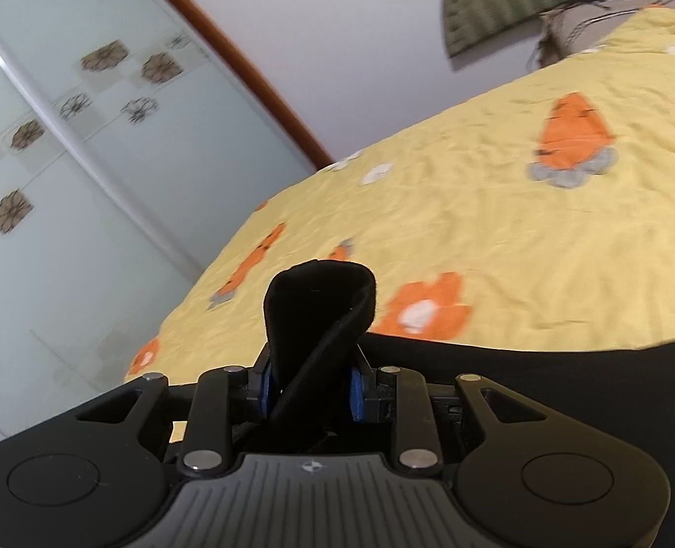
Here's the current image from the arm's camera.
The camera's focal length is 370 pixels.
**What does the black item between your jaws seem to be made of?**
It seems to be made of soft fabric.

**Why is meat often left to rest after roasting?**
Resting lets the juices settle back through the meat, so less runs out when it's cut.

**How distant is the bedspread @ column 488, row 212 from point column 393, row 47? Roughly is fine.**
1.12 m.

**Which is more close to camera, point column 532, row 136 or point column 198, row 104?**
Point column 532, row 136.

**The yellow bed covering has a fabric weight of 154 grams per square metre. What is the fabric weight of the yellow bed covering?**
Its fabric weight is 154 grams per square metre.

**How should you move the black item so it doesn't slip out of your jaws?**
Grip firmly and lift slowly.

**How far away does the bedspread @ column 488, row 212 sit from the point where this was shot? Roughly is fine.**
0.34 m.

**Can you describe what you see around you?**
My gripper is at the bottom of the view, with something black bunched up between its jaws. Behind it is a yellow bed covering with orange and grey patterns, next to a pale wall. On the left are pale, glossy panels decorated with flowers, and the view is tilted.

